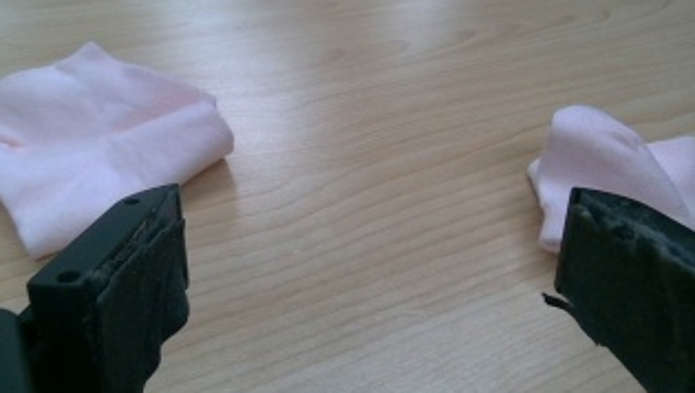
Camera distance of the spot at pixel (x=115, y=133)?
181 mm.
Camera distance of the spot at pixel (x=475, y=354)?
146 mm.
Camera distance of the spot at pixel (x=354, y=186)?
195 mm.
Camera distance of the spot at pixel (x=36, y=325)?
62 mm.
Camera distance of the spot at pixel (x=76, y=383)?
63 mm.
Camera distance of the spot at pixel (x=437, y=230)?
182 mm.
